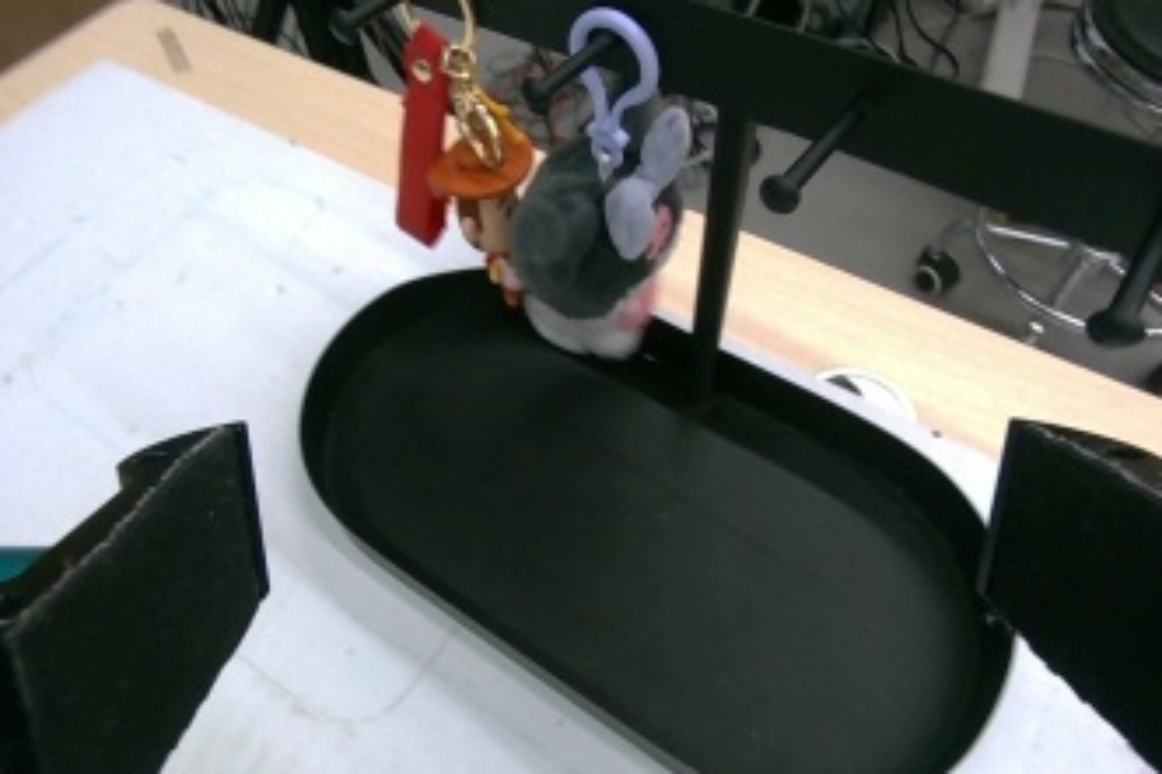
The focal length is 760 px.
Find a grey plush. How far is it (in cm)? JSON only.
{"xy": [603, 236], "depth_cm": 25.0}
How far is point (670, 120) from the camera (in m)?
0.22
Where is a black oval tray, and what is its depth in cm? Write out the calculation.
Location: (638, 579)
Edges: (327, 352), (988, 713)
Apparent size = √((988 − 327)² + (713 − 352)²) = 753 px
Real size ≈ 29.6 cm
Distance from the camera = focal length × real size ÷ apparent size = 760 × 29.6 ÷ 753 = 29.9 cm
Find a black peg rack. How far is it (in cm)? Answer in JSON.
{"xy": [883, 89], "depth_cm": 17.0}
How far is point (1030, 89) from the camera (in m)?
1.39
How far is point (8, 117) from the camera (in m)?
0.54
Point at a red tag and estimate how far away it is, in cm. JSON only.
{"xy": [421, 134], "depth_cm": 26.8}
